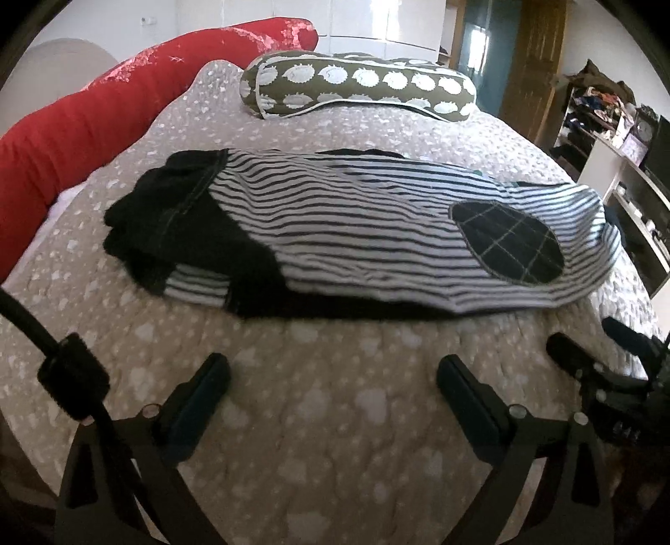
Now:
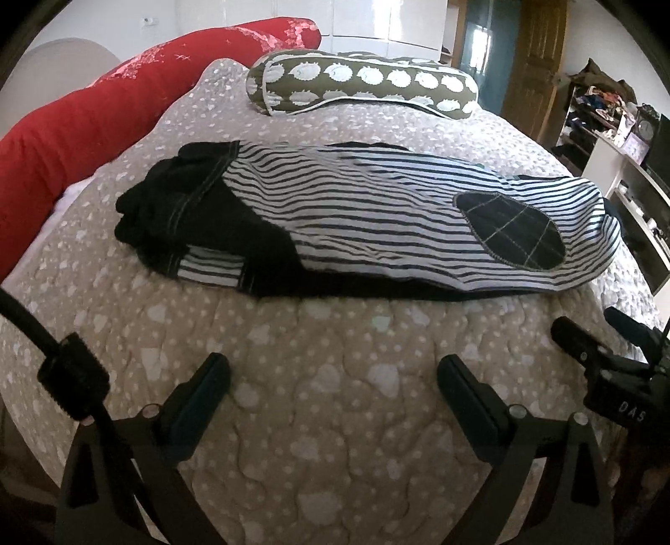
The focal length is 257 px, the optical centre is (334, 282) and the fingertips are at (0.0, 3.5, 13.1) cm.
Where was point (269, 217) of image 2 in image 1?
[256, 233]
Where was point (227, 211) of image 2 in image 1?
[213, 225]
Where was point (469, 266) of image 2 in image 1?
[463, 283]
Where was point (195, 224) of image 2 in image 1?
[180, 240]
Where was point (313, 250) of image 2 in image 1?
[299, 271]
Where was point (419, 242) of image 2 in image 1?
[411, 259]
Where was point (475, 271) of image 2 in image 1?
[470, 289]
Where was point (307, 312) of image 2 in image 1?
[293, 334]
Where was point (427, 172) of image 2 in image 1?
[422, 181]
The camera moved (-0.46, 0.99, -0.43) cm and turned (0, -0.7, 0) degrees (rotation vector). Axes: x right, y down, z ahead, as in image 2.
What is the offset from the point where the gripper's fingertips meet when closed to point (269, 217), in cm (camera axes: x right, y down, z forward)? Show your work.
Match in image 1: (256, 233)
Lens distortion: small
Without the rotation = (256, 233) rotated by (0, 0.7, 0) degrees = (259, 233)
Shift in y = 233 − 217 = 16 px
Pixels from centre = 233 − 282 = -49 px
Depth = (focal length × move down − pixels from centre × move ahead) ÷ shift = (257 × 0.99 − (-49) × (-0.43)) ÷ 16 = (254.43 − 21.07) ÷ 16 = 233.36 ÷ 16 = 14.6 cm
Right of the camera ≈ -3.9 cm
Down from the camera ≈ -3.8 cm
Offset = (right, down, depth) − fingertips = (-3.9, -3.8, 14.6) − (0.0, 3.5, 13.1) = (-3.9, -7.3, 1.5) cm
Is that point where the fingertips would close? no
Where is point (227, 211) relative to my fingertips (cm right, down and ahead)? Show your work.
Match in image 1: (213, 225)
Lens distortion: too large to triangulate
Depth ≈ 13.6 cm
Right of the camera ≈ -6.2 cm
Down from the camera ≈ -4.1 cm
Offset = (right, down, depth) − fingertips = (-6.2, -4.1, 13.6) − (0.0, 3.5, 13.1) = (-6.2, -7.6, 0.5) cm
Is that point where the fingertips would close? no
